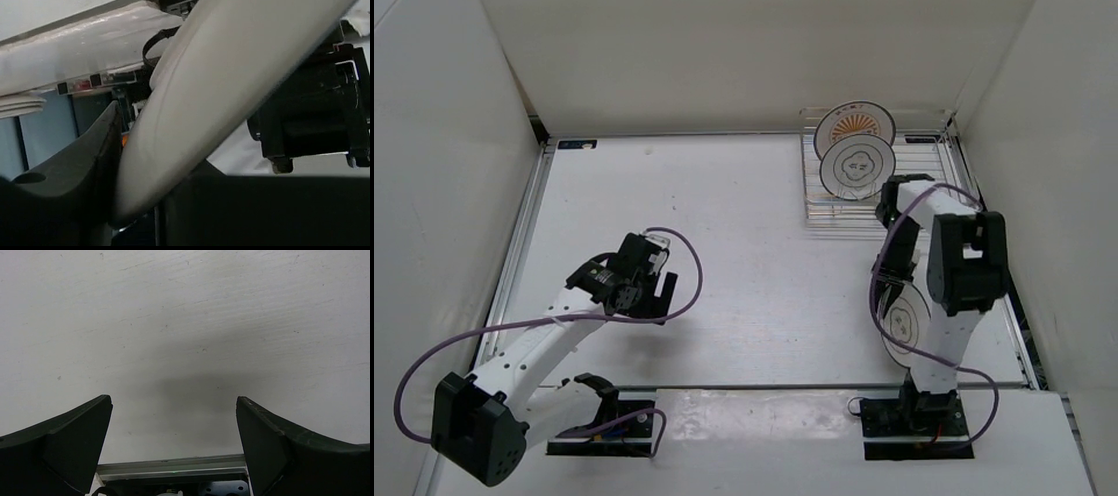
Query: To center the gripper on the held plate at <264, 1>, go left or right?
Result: Right.
